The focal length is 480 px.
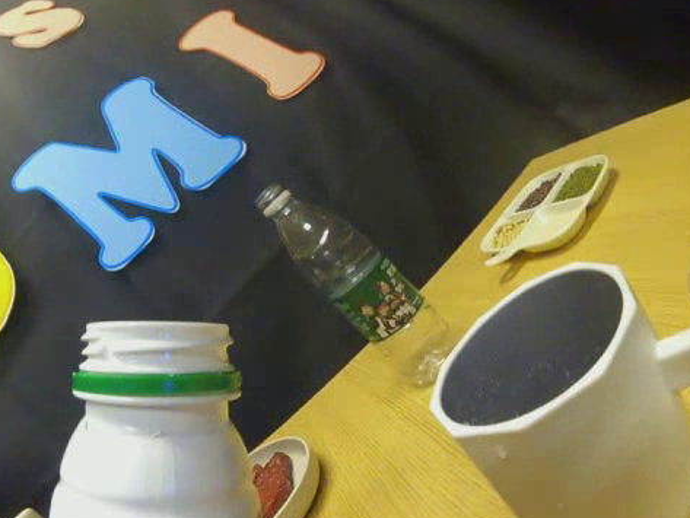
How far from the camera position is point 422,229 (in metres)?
0.862

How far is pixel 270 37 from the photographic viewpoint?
911 mm

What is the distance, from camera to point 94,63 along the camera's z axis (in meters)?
0.818

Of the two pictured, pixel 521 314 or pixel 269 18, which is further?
pixel 269 18

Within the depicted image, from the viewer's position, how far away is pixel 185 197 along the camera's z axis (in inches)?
30.50

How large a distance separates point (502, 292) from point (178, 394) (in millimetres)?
376

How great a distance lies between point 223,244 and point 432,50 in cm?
62.6

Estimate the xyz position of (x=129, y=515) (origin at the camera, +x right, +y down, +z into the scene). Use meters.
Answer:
(-0.039, 0.056, 0.072)

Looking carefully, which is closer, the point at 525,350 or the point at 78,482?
the point at 78,482

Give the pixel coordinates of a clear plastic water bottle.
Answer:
(358, 279)

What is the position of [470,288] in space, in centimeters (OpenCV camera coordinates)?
(13.5, 2.8, 50.4)

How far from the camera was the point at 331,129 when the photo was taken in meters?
0.861

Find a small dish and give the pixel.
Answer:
(285, 486)

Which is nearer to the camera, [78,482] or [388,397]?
[78,482]

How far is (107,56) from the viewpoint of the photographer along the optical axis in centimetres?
82.8

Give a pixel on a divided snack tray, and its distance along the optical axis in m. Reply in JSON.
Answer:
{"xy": [547, 209], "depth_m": 0.472}

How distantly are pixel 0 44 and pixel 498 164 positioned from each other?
1082mm

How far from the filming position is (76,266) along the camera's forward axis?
2.296ft

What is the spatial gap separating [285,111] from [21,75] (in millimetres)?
554

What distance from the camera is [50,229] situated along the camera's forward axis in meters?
0.705

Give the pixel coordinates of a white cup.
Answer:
(579, 425)
